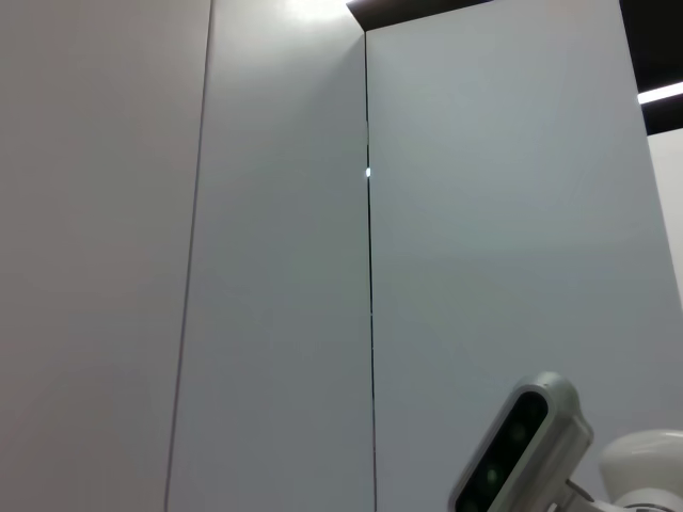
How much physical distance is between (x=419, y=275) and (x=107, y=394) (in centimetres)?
57.0

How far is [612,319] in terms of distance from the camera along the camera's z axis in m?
0.831

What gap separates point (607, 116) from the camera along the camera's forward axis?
0.923 m

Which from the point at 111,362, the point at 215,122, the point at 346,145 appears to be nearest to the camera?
the point at 111,362

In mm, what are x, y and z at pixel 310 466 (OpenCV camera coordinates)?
(-26, 224, 705)

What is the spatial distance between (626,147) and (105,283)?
2.381ft

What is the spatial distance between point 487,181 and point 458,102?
151mm

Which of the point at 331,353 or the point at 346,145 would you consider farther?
the point at 346,145

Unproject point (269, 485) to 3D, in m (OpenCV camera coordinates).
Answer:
(-0.062, 0.217, 0.625)

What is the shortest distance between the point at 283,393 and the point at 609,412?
40.7 cm

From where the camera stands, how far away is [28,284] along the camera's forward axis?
418 mm

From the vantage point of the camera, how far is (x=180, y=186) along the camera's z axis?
58.8 cm

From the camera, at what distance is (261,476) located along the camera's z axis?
616 mm

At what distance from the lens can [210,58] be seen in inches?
26.79

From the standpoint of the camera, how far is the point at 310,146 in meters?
0.869

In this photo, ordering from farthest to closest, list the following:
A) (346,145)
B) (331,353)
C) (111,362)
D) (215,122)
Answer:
(346,145)
(331,353)
(215,122)
(111,362)

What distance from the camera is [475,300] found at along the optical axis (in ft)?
2.971

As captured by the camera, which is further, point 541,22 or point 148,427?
point 541,22

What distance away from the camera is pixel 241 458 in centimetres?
59.3

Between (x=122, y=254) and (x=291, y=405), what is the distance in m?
0.276

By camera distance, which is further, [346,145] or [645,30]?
[645,30]

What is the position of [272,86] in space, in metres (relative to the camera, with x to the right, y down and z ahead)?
(-0.076, -0.212, 0.801)

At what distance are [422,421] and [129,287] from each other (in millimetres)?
504
